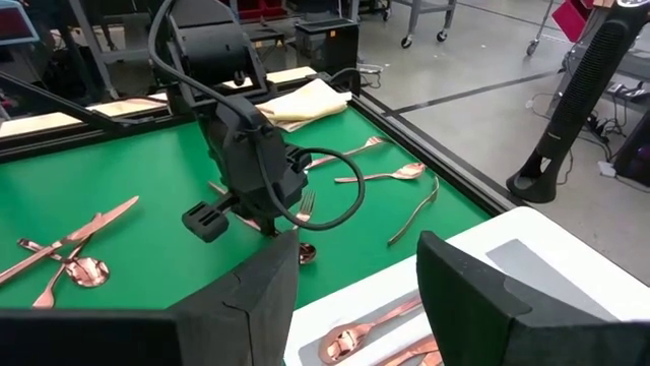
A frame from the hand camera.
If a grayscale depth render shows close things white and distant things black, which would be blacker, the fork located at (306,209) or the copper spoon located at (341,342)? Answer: the fork
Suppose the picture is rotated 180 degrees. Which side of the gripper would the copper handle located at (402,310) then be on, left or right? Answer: left
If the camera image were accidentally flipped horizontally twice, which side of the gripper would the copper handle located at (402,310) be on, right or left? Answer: right
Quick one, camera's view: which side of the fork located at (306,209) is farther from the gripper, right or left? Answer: left
